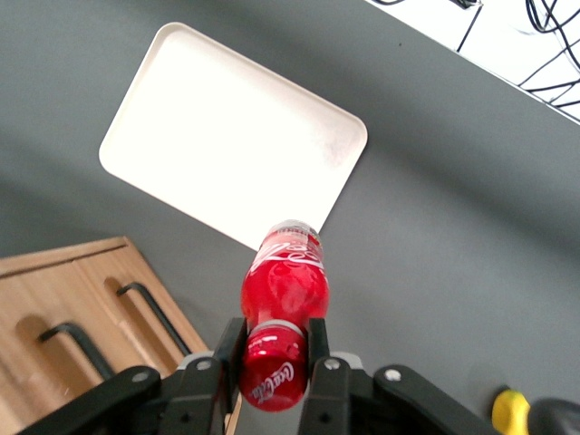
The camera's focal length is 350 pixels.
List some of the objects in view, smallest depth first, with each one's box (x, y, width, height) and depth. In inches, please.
- wooden cabinet: [0, 237, 208, 196]; 16.0 in
- white tray: [100, 23, 267, 226]; 22.4 in

